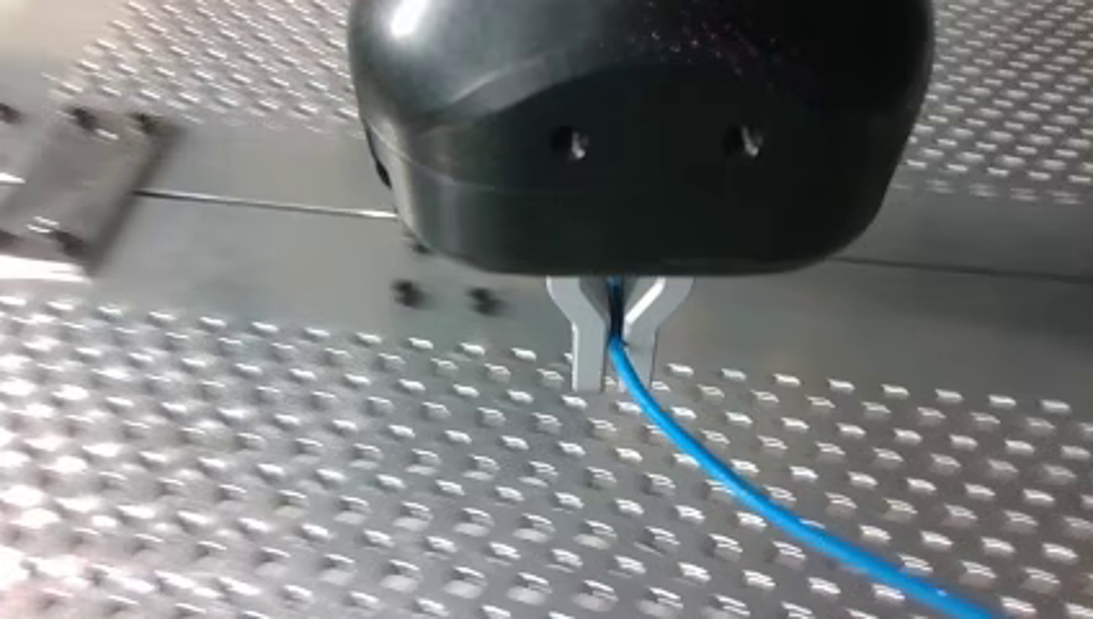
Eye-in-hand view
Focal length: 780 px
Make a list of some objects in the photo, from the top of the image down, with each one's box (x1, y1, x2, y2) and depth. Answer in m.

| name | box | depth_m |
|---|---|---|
| metal bracket | [0, 108, 168, 276] | 0.341 |
| black screw | [67, 108, 95, 132] | 0.368 |
| black screw | [49, 230, 88, 258] | 0.318 |
| black screw | [392, 279, 423, 307] | 0.316 |
| black screw | [467, 286, 500, 315] | 0.315 |

